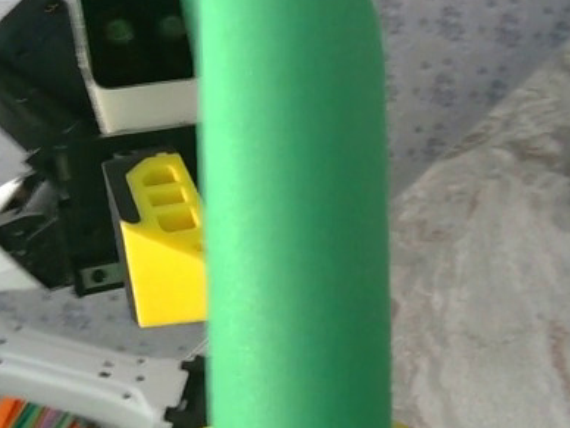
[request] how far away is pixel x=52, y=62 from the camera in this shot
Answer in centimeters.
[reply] 26.4 centimeters
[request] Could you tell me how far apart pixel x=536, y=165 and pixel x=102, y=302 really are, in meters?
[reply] 0.579 meters
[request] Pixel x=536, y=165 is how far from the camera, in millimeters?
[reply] 606 millimeters
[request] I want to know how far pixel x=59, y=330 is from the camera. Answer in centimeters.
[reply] 79.3 centimeters
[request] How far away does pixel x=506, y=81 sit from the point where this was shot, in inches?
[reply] 31.5 inches
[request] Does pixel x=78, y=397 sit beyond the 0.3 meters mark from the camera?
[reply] yes
